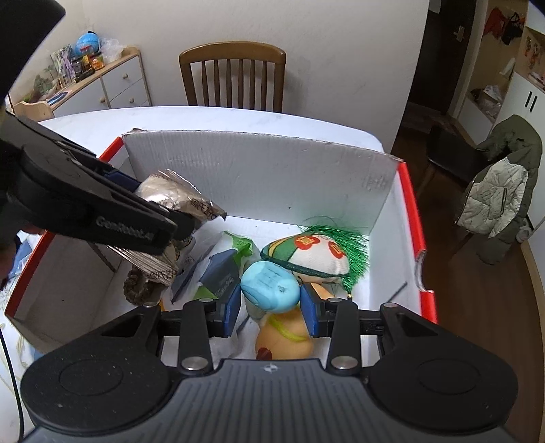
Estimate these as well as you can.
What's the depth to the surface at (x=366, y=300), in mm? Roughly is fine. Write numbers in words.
Two hundred twenty-five millimetres.
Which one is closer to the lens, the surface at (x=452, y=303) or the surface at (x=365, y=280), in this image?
The surface at (x=365, y=280).
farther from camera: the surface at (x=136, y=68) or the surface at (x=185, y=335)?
The surface at (x=136, y=68).
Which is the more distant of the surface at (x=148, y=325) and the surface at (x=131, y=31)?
The surface at (x=131, y=31).
